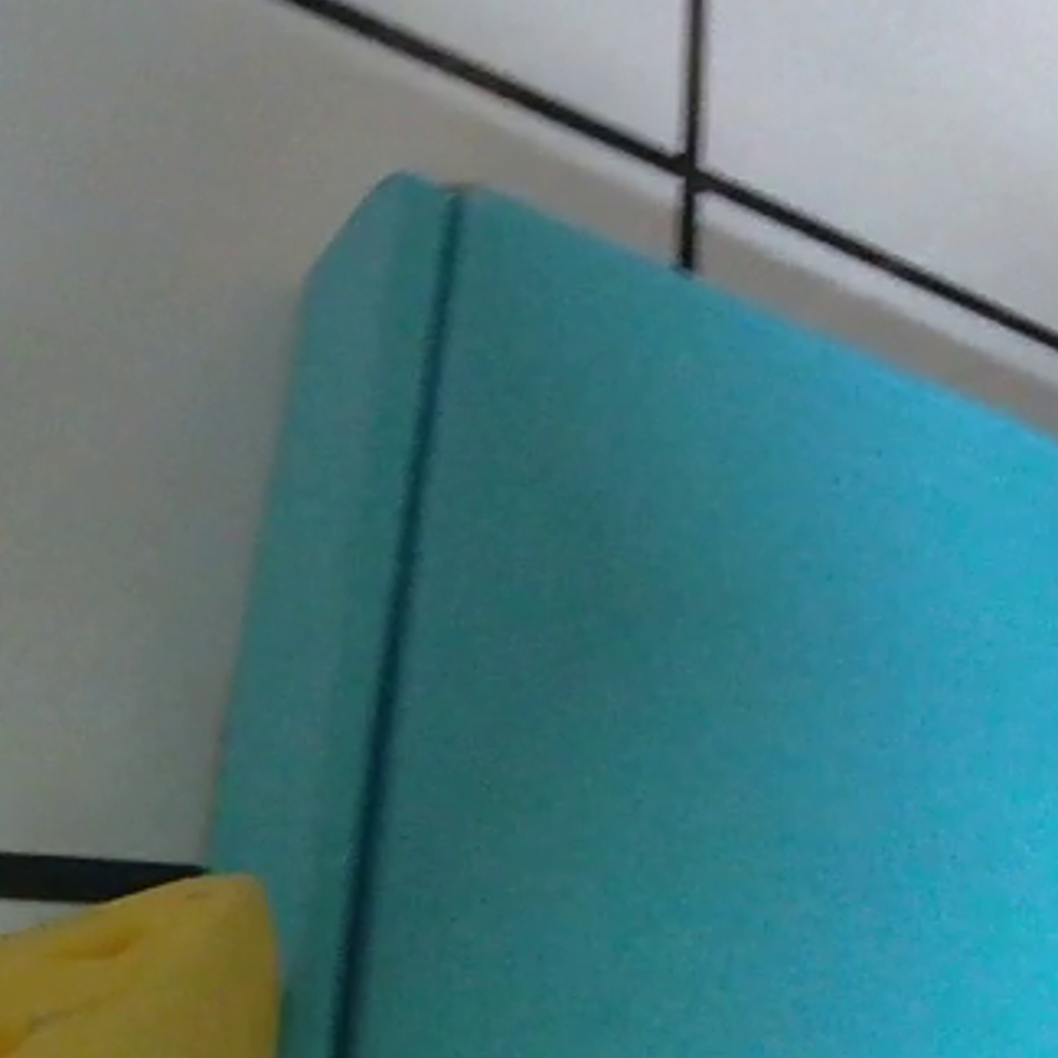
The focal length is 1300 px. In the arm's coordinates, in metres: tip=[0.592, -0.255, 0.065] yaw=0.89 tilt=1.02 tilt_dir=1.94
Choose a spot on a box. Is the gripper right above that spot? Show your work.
Box: pixel (853, 762)
Going straight down, the gripper lands at: (529, 944)
Error right in the image ≈ 0.039 m
Error up in the image ≈ 0.019 m
Image right, in the arm's axes = (cos(yaw), sin(yaw)) = (cos(0.89), sin(0.89)) = (0.629, 0.777)
Image up, in the arm's axes = (-sin(yaw), cos(yaw)) = (-0.777, 0.629)
Move = error right × image right + error up × image up = 0.039 × (0.629, 0.777) + 0.019 × (-0.777, 0.629) = (0.010, 0.042) m
Goal = tip + move = (0.592, -0.255) + (0.010, 0.042) = (0.602, -0.213) m
Length of the move = √(0.010² + 0.042²) = 0.043 m
Lined up (within 0.02 m)? 0.043 ≥ 0.02, so no
